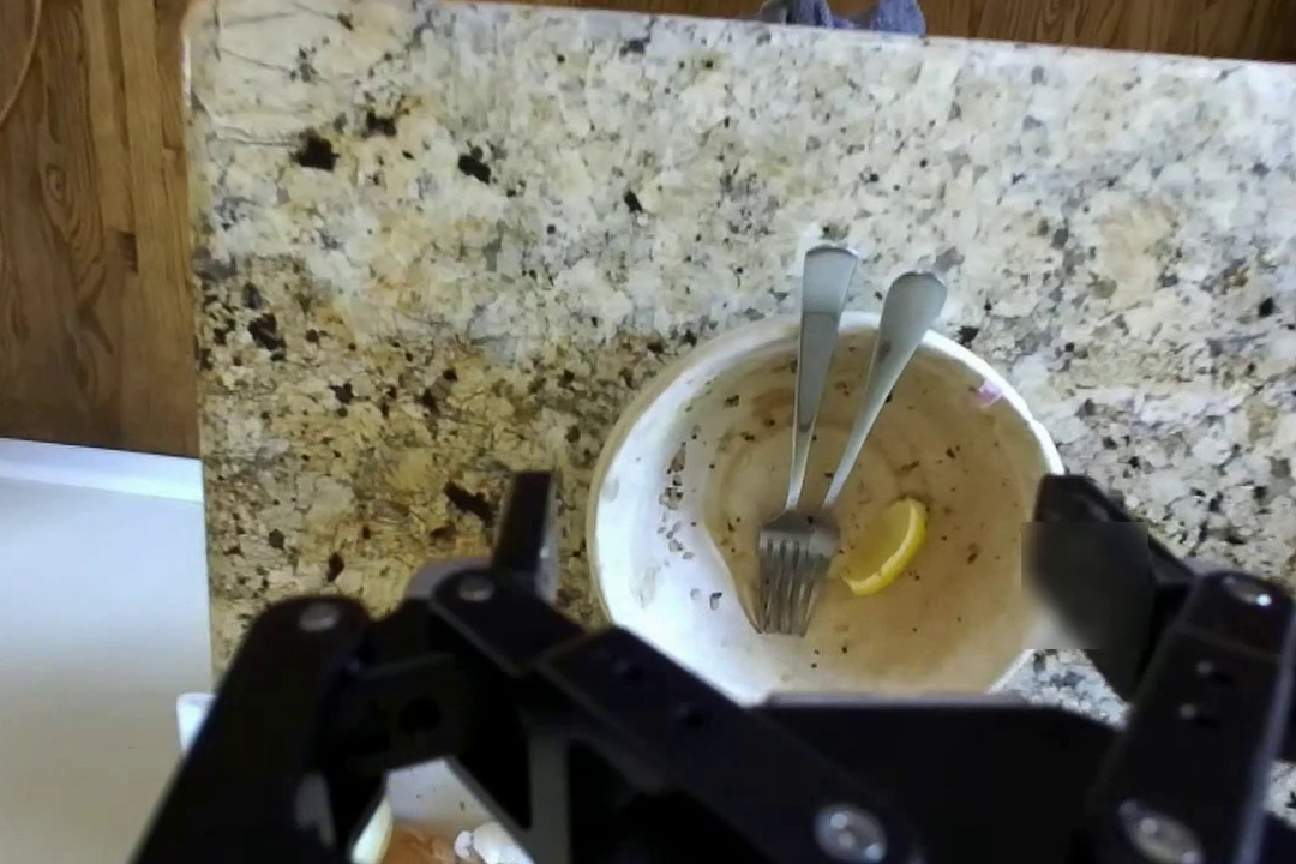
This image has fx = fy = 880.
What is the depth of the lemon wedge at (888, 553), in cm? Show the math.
Real size ≈ 5.8 cm
Endpoints: (863, 596), (919, 500)
Size in pixels = √((919 − 863)² + (596 − 500)²) = 111 px
Distance from the camera = focal length × real size / size in pixels = 880 × 5.8 / 111 = 46.0 cm
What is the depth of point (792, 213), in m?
0.407
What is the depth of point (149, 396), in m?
1.512
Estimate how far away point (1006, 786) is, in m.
0.084
